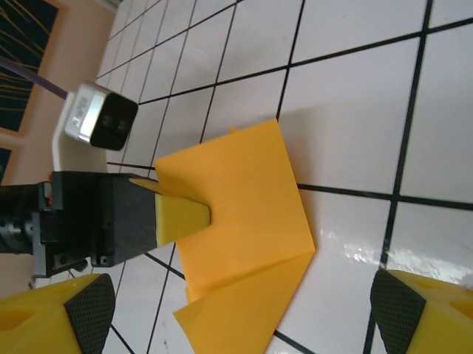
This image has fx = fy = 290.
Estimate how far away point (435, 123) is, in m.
0.154
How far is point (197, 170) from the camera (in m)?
0.206
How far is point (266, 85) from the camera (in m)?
0.258
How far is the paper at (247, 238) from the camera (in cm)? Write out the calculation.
Actual size: about 9.3 cm
Opposite edges: (177, 248), (308, 231)
Size in pixels = sqrt((308 - 177)^2 + (248 - 231)^2) = 132 px
Distance = focal length * actual size / size in pixels = 290 * 9.3 / 132 = 20.4 cm
